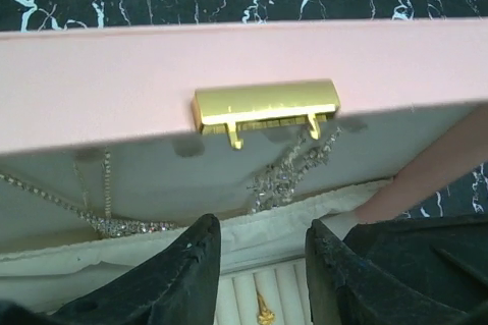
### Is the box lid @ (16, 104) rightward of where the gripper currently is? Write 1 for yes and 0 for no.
0

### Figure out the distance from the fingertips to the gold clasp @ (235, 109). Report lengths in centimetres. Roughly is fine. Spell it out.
Seven centimetres.

